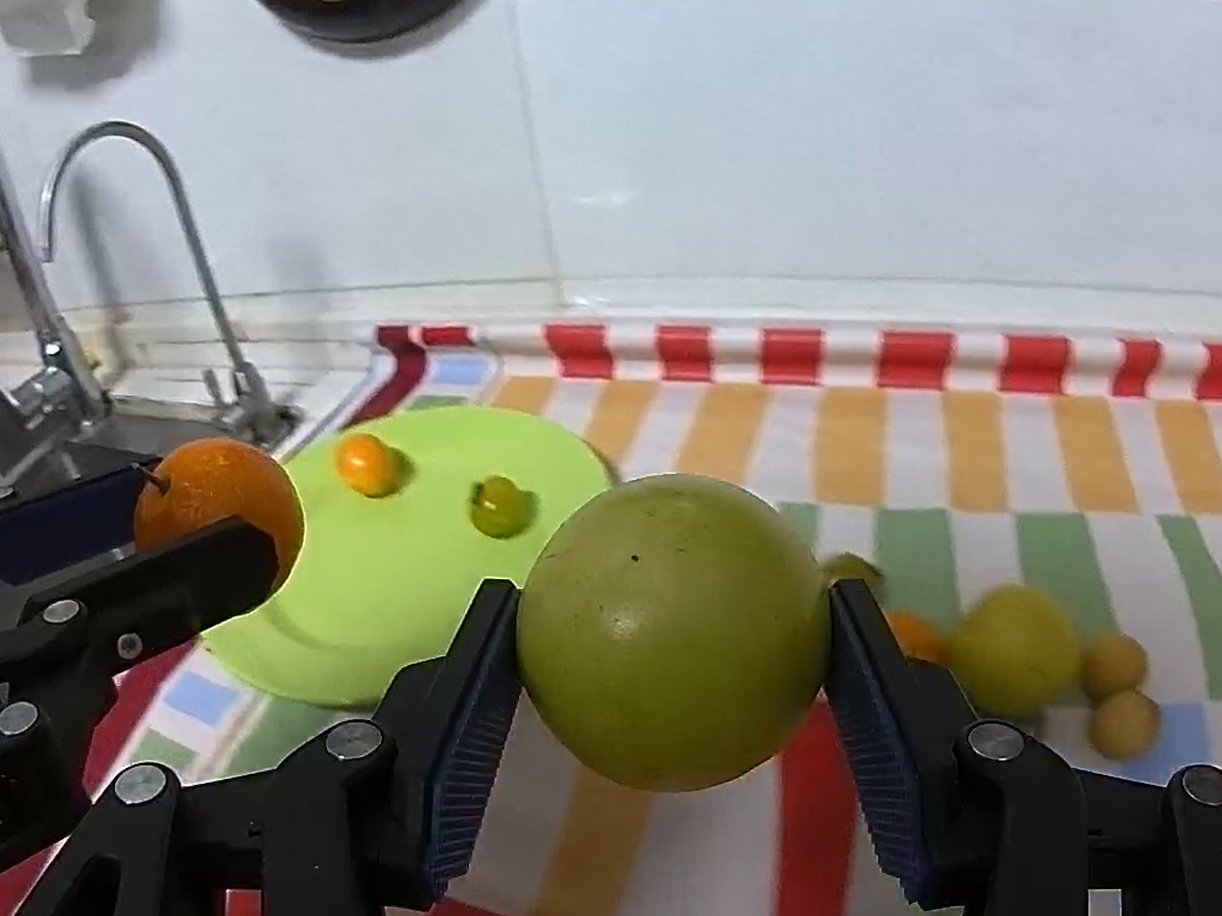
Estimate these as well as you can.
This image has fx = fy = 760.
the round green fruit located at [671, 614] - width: 4 cm.
